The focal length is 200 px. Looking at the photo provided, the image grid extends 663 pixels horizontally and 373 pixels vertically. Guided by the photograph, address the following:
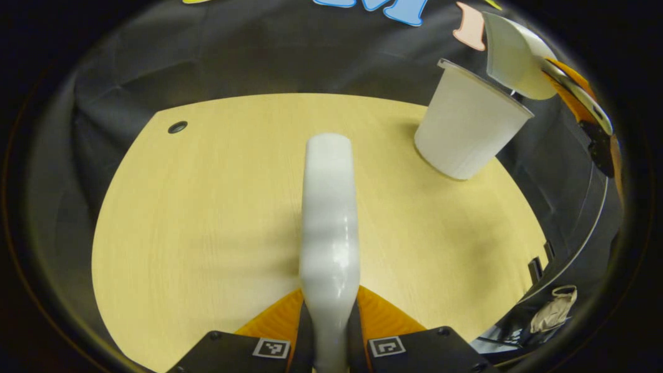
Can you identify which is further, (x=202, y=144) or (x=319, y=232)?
(x=202, y=144)

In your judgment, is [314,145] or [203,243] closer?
[314,145]

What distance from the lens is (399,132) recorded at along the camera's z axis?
455 mm

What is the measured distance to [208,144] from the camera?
338 millimetres

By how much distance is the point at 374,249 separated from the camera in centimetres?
24.9

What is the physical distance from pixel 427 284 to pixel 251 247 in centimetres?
24.2

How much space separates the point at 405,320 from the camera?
8.4cm

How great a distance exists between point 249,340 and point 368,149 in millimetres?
382

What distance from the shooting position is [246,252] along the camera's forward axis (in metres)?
0.216

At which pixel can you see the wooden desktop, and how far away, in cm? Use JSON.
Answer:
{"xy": [202, 218], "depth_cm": 23.7}

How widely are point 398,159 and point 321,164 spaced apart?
0.929 feet

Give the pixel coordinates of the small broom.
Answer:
(329, 218)

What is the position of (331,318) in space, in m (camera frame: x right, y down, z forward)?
(0.000, 0.088, 0.093)

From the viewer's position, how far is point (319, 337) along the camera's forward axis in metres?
0.087

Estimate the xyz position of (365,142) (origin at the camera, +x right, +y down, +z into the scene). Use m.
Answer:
(0.071, -0.103, 0.402)

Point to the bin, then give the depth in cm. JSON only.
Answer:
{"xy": [465, 125], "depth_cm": 27.0}

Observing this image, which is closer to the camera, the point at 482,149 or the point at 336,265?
the point at 336,265

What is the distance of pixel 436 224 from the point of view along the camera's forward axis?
0.289m

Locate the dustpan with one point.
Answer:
(515, 57)

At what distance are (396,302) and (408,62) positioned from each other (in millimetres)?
683

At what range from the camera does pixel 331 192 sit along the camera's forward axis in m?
0.129
